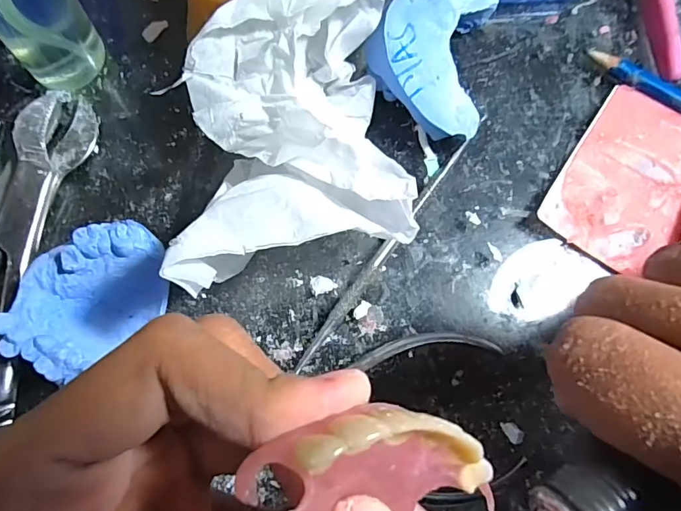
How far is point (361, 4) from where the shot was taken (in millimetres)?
181

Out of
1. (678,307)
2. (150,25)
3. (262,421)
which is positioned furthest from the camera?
(150,25)

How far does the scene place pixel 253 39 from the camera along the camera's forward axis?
0.172 m

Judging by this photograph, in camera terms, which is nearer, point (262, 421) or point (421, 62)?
point (262, 421)

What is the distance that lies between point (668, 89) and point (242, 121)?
179mm

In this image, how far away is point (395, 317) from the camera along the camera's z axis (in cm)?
19.0

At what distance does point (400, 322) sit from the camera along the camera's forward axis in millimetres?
189

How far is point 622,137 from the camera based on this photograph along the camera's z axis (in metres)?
0.212

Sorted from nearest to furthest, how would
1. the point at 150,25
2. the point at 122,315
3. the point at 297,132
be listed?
the point at 297,132, the point at 122,315, the point at 150,25

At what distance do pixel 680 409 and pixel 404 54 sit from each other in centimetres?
14.6

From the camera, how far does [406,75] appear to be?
187mm

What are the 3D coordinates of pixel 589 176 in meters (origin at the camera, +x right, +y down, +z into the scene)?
(0.101, -0.032, 0.207)

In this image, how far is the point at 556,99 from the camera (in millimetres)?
220

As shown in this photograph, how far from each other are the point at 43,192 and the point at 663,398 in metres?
0.206

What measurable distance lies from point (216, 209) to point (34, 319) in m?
0.078

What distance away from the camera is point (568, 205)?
20.3cm

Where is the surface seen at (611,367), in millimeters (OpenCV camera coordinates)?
(50, 21, 96)

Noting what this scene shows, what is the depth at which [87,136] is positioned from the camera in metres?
0.194

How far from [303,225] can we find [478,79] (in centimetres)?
12.1

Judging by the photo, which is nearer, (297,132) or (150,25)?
(297,132)

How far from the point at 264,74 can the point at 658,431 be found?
14.9cm

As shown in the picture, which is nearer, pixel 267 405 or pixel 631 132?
pixel 267 405

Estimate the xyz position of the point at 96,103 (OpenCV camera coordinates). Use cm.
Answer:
(-10.9, -6.8, 20.4)
